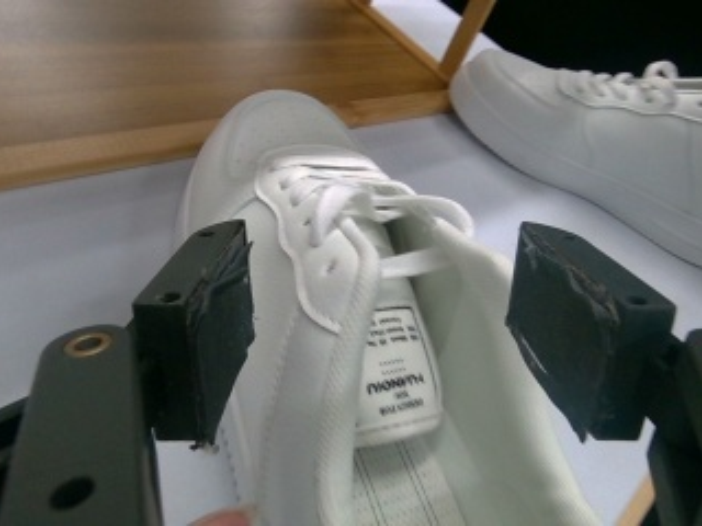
Query: The spot at pixel (439, 397) and the spot at pixel (141, 29): distance? In cm, please.
Result: 33.6
Query: Between the spot at pixel (439, 397) and the spot at pixel (141, 29), which is at greater depth?
Result: spot at pixel (141, 29)
Query: In terms of distance from the camera, does the spot at pixel (132, 340) exceed the spot at pixel (270, 452)?
Result: no
Query: Estimate how far from the lens the spot at pixel (31, 200) is. In cm, please.
Result: 22.8
Query: Work out how far the spot at pixel (121, 198) is from the spot at pixel (132, 340). In cm, please.
Result: 19.9
Query: Estimate the distance from the camera to the spot at pixel (121, 198). In cm, please.
Result: 24.6
